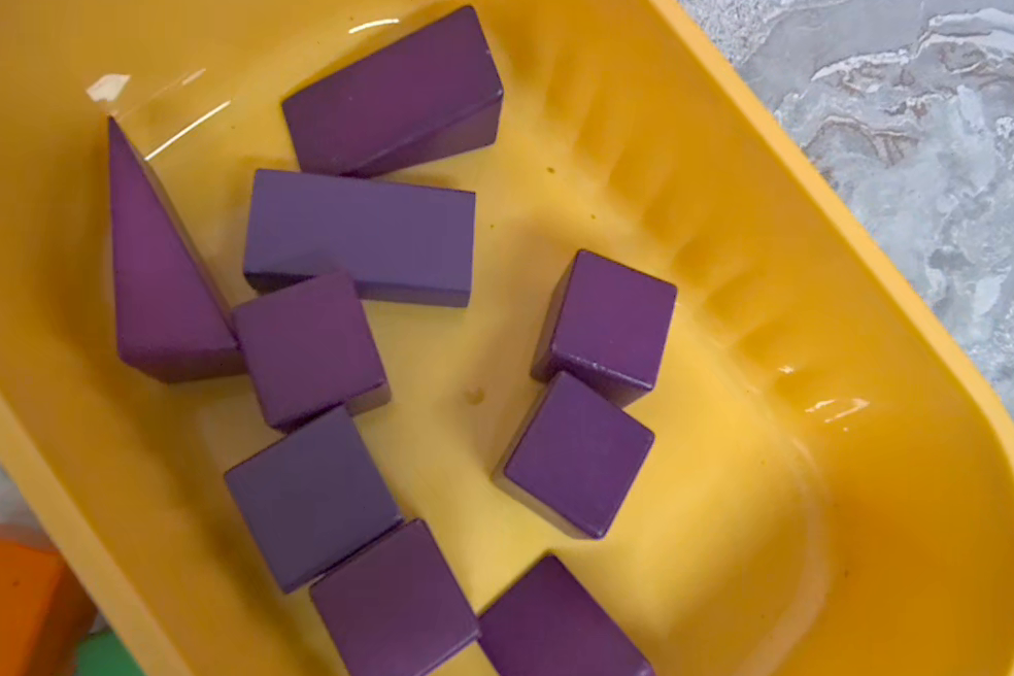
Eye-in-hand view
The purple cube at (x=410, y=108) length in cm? 6cm
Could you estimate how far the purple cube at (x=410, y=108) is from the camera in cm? 20cm
